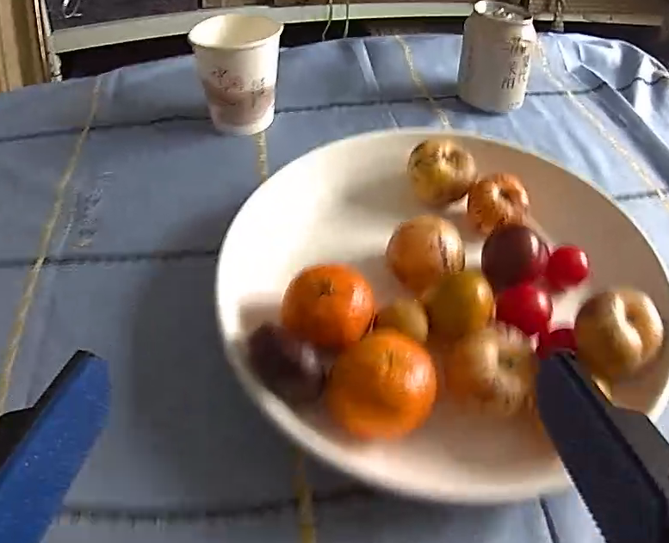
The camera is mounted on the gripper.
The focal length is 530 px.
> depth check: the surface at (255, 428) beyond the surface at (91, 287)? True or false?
False
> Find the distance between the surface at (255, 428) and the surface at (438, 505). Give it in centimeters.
9.3 cm
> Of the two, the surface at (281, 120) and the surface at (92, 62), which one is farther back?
The surface at (92, 62)
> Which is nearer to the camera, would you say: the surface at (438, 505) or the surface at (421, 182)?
The surface at (438, 505)
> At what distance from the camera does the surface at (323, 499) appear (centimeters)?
22.3 cm
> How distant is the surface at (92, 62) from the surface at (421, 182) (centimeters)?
117.7 cm
